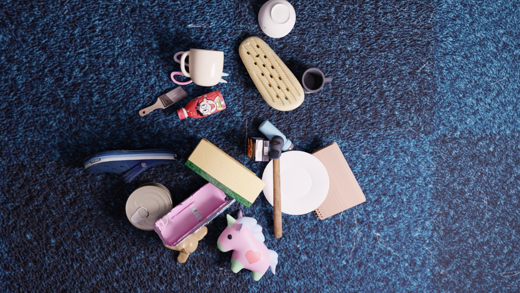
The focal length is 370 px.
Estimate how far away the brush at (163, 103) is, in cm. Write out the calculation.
Opposite edges: (139, 114), (184, 90)
True size across the line of sight: about 15.0 cm
Size in the image = sqrt((184 - 139)^2 + (114 - 90)^2) = 51 px
Depth = focal length * true size / size in the image = 370 * 15.0 / 51 = 108.8 cm
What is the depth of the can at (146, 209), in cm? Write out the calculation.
Opposite edges: (164, 186), (132, 224)
True size across the line of sight: about 14.5 cm
Size in the image = sqrt((164 - 132)^2 + (224 - 186)^2) = 50 px
Depth = focal length * true size / size in the image = 370 * 14.5 / 50 = 107.3 cm
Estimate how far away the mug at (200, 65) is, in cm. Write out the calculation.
Opposite edges: (180, 66), (223, 66)
True size across the line of sight: about 12.1 cm
Size in the image = 223 - 180 = 43 px
Depth = focal length * true size / size in the image = 370 * 12.1 / 43 = 104.1 cm
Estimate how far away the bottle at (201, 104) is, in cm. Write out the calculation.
Opposite edges: (178, 115), (223, 99)
True size across the line of sight: about 14.0 cm
Size in the image = sqrt((223 - 178)^2 + (115 - 99)^2) = 48 px
Depth = focal length * true size / size in the image = 370 * 14.0 / 48 = 107.9 cm
